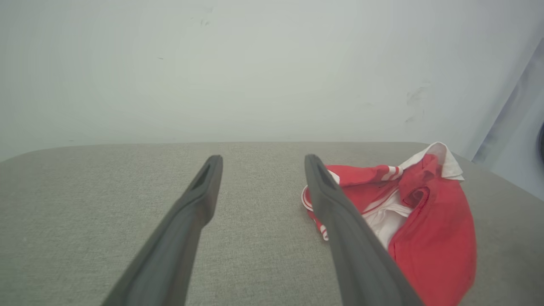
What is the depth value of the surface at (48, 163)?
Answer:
34.2 centimetres.
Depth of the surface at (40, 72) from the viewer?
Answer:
46.3 centimetres.
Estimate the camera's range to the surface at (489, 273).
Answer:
23.8 centimetres.
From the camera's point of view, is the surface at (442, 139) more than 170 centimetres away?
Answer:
No.
